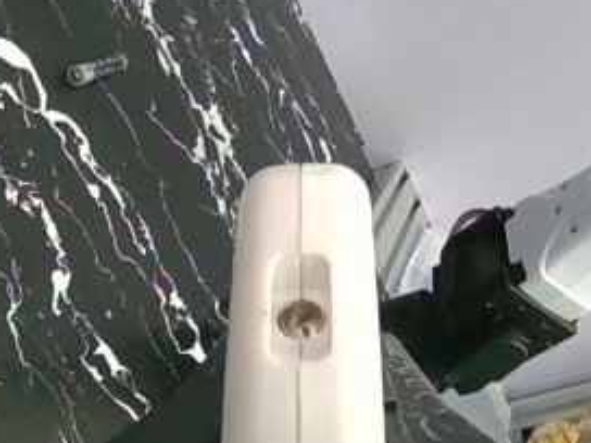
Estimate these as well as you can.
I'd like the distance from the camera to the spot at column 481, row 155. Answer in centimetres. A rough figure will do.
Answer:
Around 82 cm.
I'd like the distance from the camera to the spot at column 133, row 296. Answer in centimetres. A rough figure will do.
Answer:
Around 40 cm.
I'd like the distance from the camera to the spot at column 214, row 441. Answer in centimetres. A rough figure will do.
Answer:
Around 9 cm.
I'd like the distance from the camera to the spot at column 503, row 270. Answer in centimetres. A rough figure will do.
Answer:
Around 48 cm.
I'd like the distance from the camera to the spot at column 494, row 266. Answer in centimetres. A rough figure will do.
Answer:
Around 49 cm.
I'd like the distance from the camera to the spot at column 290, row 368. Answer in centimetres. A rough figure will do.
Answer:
Around 9 cm.
